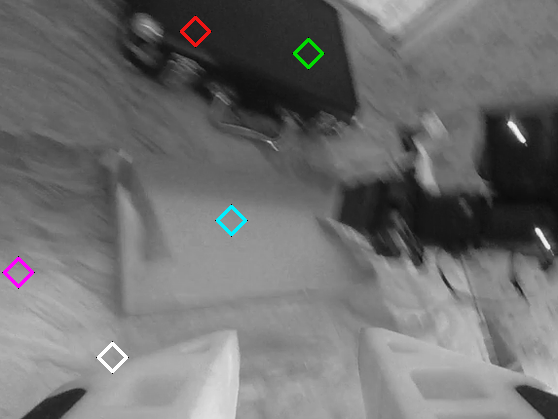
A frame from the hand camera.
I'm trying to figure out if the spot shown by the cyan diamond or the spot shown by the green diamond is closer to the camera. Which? spot shown by the cyan diamond
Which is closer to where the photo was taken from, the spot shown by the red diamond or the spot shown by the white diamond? spot shown by the white diamond
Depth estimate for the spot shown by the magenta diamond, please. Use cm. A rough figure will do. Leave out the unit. 27
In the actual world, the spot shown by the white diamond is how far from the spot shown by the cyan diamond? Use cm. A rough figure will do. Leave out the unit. 13
